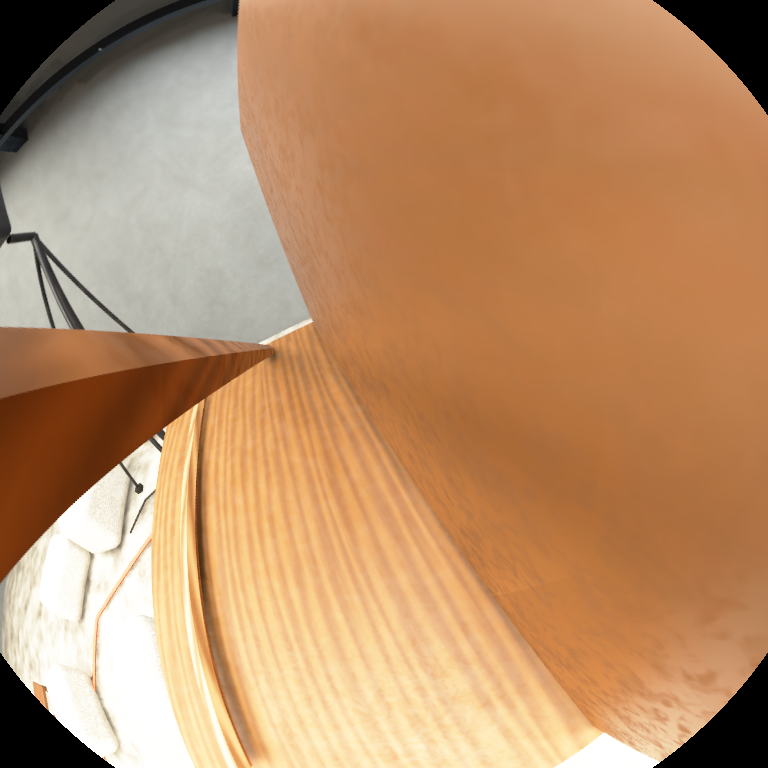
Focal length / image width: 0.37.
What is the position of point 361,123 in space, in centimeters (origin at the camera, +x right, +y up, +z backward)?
(-1.7, 19.6, -14.8)

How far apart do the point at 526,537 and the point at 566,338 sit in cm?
22.2

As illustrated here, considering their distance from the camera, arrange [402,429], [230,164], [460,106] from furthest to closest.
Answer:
[230,164] > [402,429] > [460,106]

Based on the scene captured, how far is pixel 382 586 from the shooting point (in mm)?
600

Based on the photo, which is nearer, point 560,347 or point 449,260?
point 560,347

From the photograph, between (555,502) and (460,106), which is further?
(555,502)

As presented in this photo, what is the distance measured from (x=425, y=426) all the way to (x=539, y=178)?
0.354 meters

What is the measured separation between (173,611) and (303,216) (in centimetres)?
127.4

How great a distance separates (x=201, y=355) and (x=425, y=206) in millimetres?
202

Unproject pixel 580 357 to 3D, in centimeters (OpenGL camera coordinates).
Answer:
(8.6, 1.2, -10.3)

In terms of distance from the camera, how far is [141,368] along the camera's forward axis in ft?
0.312

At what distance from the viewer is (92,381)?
58 mm

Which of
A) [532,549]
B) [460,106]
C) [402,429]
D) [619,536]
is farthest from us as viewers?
[402,429]

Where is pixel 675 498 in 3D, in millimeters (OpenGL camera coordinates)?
(124, -49, -66)

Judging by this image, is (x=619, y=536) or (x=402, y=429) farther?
(x=402, y=429)

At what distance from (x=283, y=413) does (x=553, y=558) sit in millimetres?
1162

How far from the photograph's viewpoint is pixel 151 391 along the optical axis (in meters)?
0.106

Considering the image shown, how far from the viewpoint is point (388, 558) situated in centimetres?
65.7

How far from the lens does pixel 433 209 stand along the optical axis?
146 mm

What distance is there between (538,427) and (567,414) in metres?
0.031

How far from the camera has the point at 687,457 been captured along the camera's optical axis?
5.9cm

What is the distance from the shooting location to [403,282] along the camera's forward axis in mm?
240

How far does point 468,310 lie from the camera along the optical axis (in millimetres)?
171
